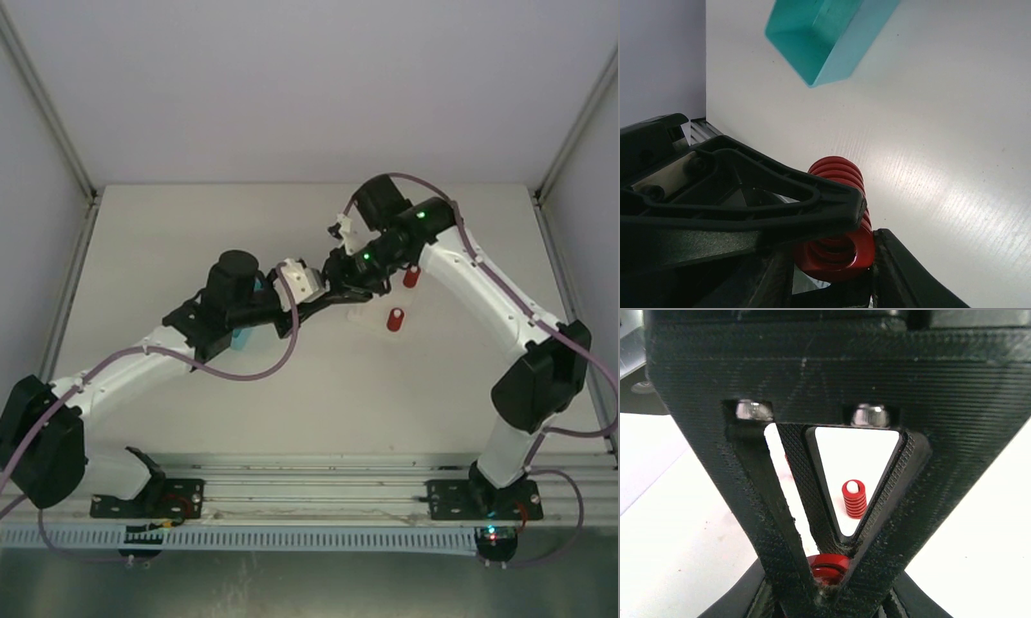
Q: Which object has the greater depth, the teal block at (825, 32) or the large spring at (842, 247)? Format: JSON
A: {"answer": "teal block"}
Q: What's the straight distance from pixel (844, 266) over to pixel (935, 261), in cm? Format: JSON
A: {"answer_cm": 28.3}
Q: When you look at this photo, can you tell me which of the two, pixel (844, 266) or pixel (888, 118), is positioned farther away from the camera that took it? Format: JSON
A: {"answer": "pixel (888, 118)"}
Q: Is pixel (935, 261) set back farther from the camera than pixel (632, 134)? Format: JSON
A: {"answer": true}
